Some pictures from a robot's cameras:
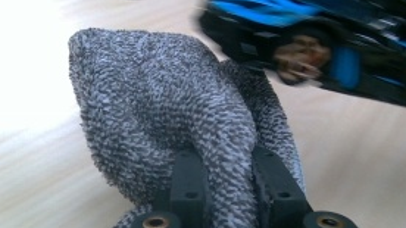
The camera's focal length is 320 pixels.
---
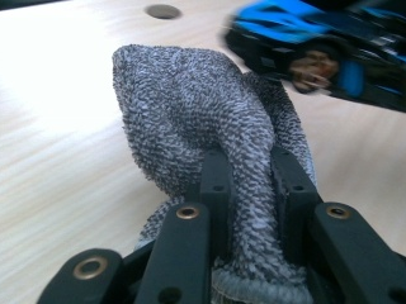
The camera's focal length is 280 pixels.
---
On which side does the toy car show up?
right
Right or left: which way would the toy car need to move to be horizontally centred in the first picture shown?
left
